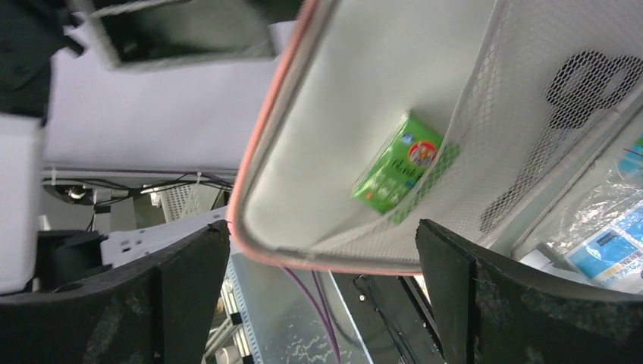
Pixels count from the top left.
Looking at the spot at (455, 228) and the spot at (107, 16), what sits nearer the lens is the spot at (107, 16).
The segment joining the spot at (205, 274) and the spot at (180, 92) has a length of 0.56m.
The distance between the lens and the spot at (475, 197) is 0.24m.
